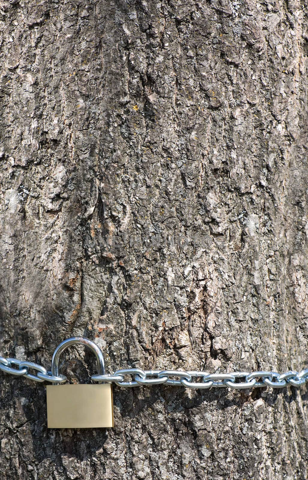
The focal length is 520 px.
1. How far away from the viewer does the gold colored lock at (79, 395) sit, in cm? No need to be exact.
47 centimeters
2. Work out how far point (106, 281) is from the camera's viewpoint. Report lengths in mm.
491 millimeters
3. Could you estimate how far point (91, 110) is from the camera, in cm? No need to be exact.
50 centimeters
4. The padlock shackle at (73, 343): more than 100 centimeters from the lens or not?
no
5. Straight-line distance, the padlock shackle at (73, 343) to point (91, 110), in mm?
219 millimeters
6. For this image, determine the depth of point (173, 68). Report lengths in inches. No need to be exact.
19 inches
